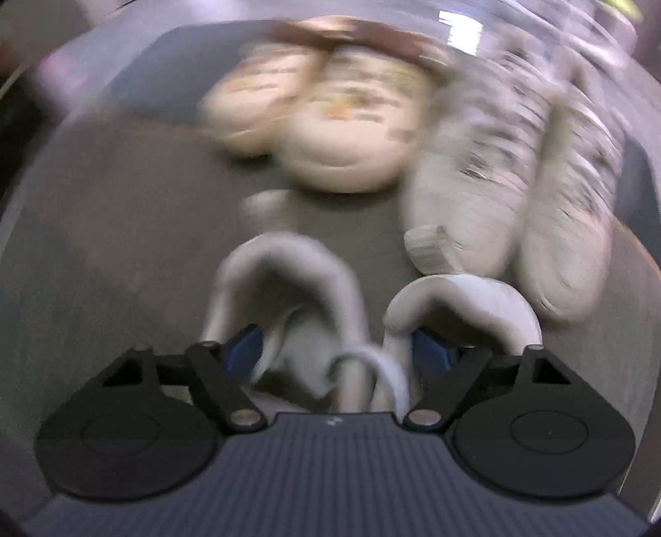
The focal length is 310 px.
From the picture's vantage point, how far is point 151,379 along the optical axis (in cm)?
6.9

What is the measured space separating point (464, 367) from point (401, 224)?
0.507 ft

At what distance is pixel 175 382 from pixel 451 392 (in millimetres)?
76

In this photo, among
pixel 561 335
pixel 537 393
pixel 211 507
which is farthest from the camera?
pixel 561 335

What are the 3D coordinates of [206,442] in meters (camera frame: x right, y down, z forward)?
(-0.024, 0.033, 0.049)

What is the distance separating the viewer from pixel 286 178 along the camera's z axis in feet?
0.803

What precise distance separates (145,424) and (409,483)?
5.3 cm

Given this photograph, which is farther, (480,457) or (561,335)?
(561,335)

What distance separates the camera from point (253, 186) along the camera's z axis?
24.3cm

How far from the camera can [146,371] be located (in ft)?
0.238

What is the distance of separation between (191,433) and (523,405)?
71 millimetres

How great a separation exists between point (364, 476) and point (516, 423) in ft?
0.111

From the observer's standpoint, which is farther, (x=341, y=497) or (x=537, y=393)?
(x=537, y=393)

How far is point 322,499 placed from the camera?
0.125ft

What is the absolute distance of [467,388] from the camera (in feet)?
0.223

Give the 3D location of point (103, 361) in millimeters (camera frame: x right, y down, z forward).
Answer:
(-192, 76, 196)

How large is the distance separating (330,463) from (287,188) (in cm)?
22.1

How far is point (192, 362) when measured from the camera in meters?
0.081

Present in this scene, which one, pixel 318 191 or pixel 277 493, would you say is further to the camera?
pixel 318 191

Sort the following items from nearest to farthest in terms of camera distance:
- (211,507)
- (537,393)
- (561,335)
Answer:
1. (211,507)
2. (537,393)
3. (561,335)

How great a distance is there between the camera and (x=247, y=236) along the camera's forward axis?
22.4 centimetres

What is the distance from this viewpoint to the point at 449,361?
93 mm

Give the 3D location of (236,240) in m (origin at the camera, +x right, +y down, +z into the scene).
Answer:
(-0.073, -0.022, 0.223)
